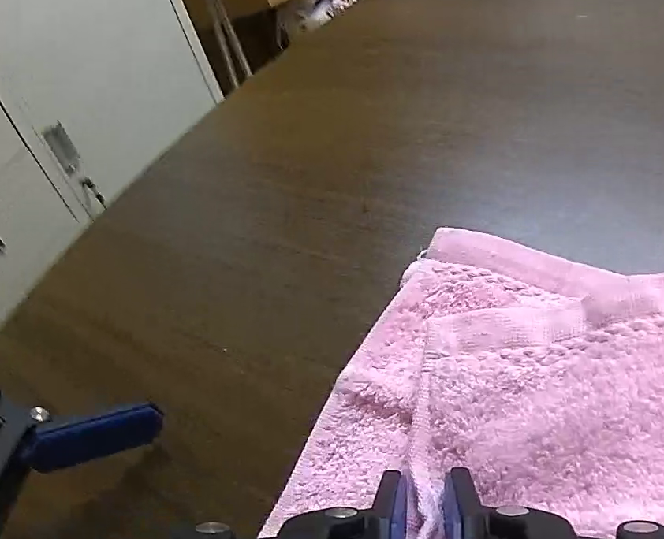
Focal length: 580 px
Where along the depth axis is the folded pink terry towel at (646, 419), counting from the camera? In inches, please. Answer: around 6.0 in
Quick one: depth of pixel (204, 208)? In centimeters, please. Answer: around 37.4 cm
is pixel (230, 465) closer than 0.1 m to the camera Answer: no
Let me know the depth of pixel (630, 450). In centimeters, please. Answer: around 14.9 cm
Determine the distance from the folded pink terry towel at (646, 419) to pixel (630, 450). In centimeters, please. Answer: around 1.1 cm
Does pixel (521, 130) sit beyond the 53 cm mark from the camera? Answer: no
